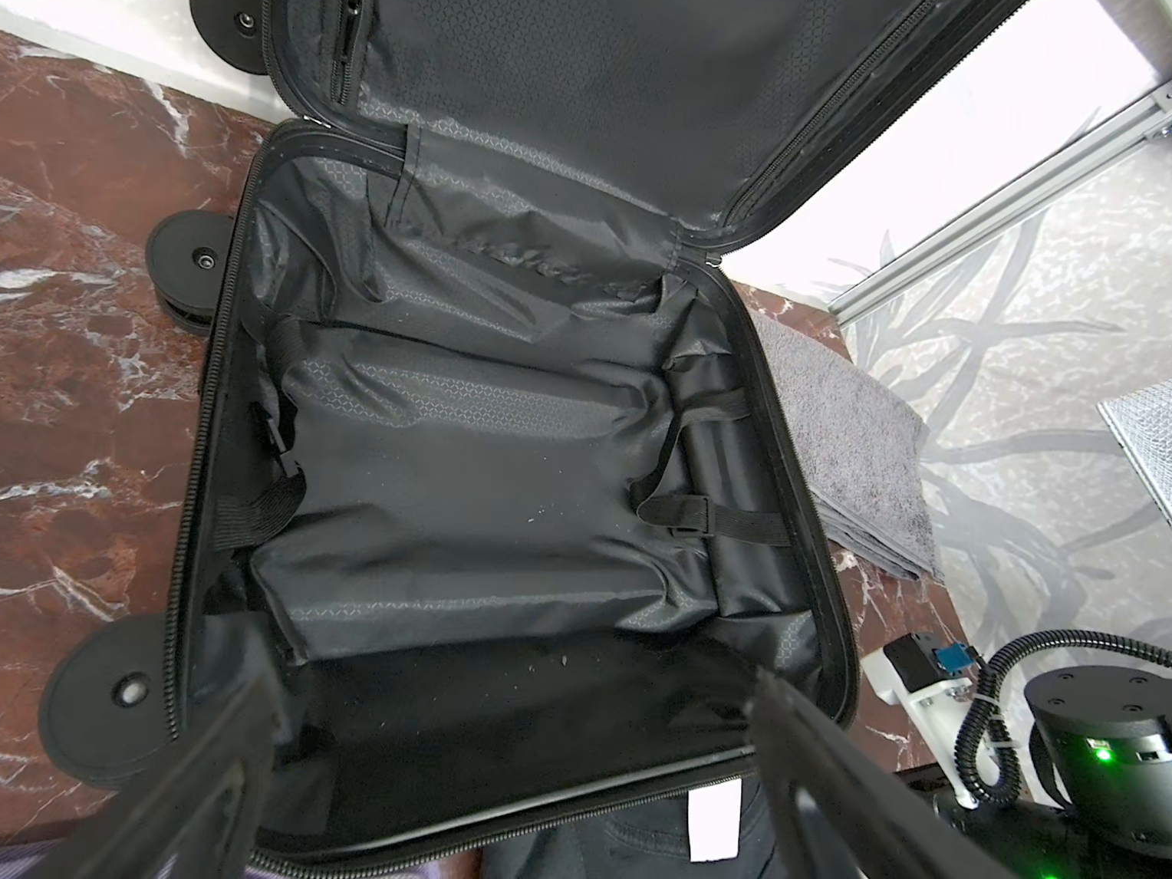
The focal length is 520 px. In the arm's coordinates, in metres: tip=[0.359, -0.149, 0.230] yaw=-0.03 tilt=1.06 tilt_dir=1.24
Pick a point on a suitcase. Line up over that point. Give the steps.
Suitcase: at (502, 538)
Where the gripper would land: (321, 728)
Offset right in the picture ≈ 0.104 m
Offset up in the picture ≈ 0.103 m
Picture right, in the arm's axes = (cos(yaw), sin(yaw)) = (cos(-0.03), sin(-0.03)) = (1.000, -0.030)
Picture up, in the arm's axes = (-sin(yaw), cos(yaw)) = (0.030, 1.000)
Move = offset right × picture right + offset up × picture up = 0.104 × (1.000, -0.030) + 0.103 × (0.030, 1.000) = (0.107, 0.100) m
New position = tip + move = (0.359, -0.149) + (0.107, 0.100) = (0.466, -0.049) m
Distance to move = √(0.107² + 0.100²) = 0.146 m
Lined up before the move (within 0.02 m)? 0.146 ≥ 0.02, so no
